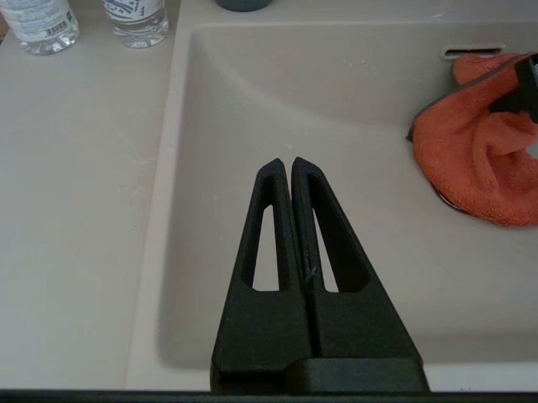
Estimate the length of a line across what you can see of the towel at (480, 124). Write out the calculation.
True span ≈ 18.1 cm
Endpoints: (460, 58), (512, 226)
Apparent span = sqrt((512 - 460)^2 + (226 - 58)^2) = 176 px
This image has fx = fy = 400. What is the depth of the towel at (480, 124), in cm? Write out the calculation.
Distance = focal length * true span / apparent span = 400 * 18.1 / 176 = 41.1 cm
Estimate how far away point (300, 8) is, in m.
0.405
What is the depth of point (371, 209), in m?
0.414
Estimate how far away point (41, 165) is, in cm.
36.9
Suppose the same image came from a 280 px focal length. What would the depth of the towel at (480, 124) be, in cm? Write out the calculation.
Distance = focal length * true span / apparent span = 280 * 18.1 / 176 = 28.8 cm
